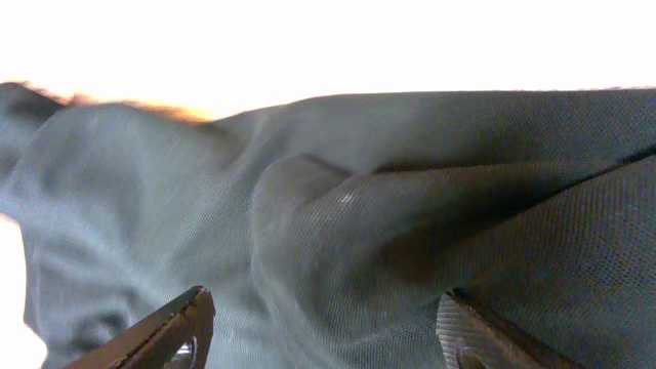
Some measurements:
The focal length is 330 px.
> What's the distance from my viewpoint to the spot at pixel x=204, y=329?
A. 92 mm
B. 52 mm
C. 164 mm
A.
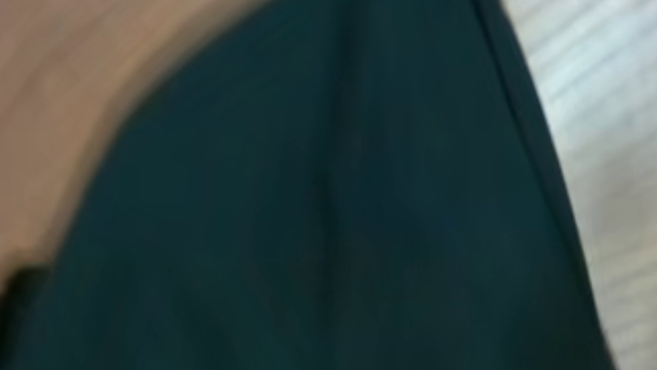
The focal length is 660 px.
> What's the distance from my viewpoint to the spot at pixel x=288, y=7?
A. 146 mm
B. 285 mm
B.
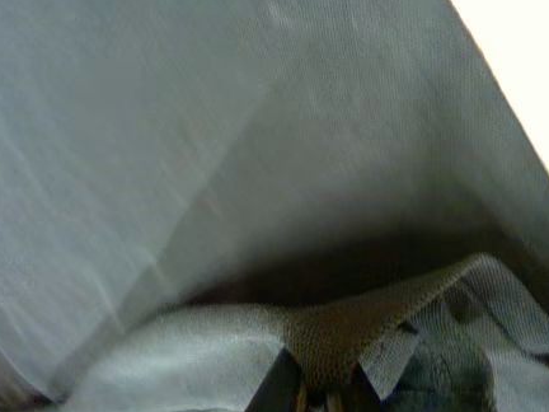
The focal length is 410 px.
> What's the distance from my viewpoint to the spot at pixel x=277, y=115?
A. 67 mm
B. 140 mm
B.
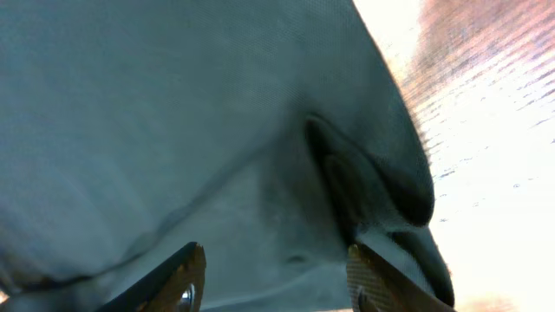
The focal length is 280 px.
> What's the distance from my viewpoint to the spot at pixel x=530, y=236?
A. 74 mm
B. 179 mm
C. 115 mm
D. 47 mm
C.
